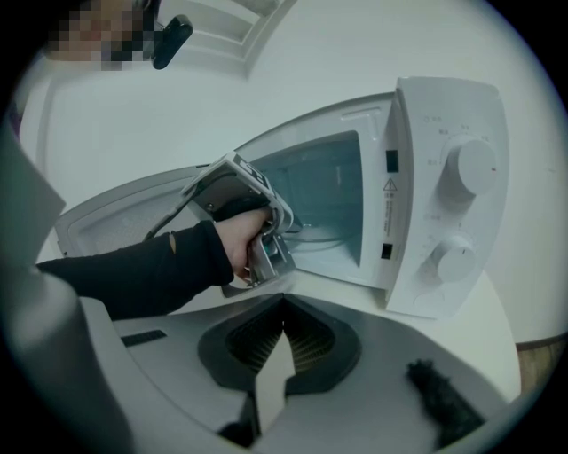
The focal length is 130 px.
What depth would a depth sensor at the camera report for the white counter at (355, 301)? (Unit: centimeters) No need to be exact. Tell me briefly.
18 centimetres from the camera.

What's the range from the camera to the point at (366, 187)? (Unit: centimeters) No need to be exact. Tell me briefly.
It's about 13 centimetres away.

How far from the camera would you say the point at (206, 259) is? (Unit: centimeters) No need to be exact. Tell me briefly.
11 centimetres or so.

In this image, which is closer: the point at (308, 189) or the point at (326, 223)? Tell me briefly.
The point at (326, 223) is closer to the camera.

